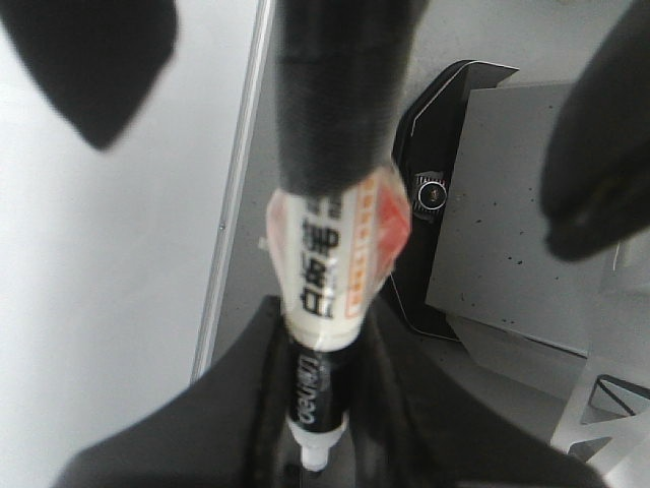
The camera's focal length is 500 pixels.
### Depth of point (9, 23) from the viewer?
220 millimeters

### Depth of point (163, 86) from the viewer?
314 millimeters

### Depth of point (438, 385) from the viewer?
80 millimeters

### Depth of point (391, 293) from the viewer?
1009 millimeters

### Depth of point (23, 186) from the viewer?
255 millimeters

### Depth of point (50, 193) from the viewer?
267 millimeters

